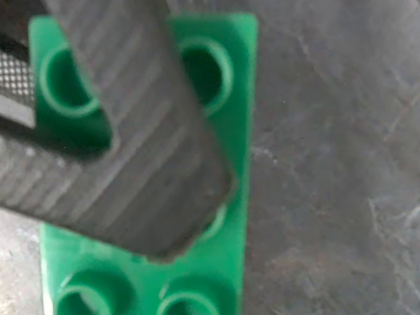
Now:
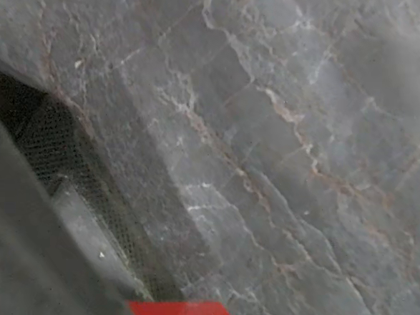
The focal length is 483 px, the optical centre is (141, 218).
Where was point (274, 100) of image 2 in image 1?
out of view
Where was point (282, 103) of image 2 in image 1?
out of view
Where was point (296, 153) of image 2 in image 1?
out of view
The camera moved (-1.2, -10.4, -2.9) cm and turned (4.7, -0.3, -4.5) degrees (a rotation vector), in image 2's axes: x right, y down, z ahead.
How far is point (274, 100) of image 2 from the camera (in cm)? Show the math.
Match in image 1: out of view, so can't triangulate
Depth by eye ≈ 15.0 cm
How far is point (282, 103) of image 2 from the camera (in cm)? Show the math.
Match in image 1: out of view, so can't triangulate
Depth by eye ≈ 14.9 cm
